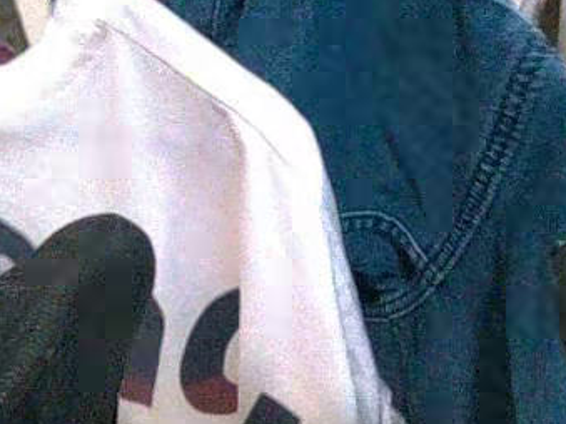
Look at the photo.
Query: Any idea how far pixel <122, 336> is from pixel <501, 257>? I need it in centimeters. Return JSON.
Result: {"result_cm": 16.2}
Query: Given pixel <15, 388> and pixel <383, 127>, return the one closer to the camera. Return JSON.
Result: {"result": "pixel <15, 388>"}
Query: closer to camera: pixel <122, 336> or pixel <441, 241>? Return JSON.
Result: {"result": "pixel <122, 336>"}
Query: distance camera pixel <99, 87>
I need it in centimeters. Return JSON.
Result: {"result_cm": 22.7}
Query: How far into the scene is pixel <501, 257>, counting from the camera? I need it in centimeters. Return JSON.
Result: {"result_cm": 22.1}
